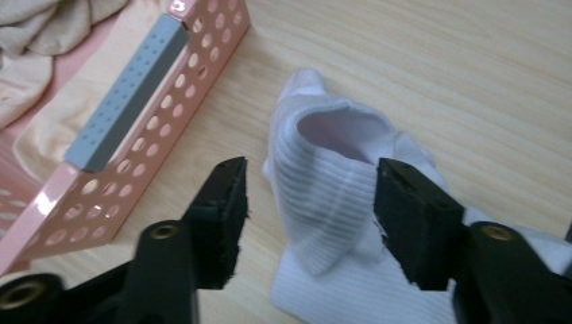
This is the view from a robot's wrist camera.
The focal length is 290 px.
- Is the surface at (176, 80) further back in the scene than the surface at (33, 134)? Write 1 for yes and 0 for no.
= 0
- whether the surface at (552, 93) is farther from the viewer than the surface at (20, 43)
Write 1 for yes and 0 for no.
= 0
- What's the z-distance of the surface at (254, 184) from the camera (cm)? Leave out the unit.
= 19.7
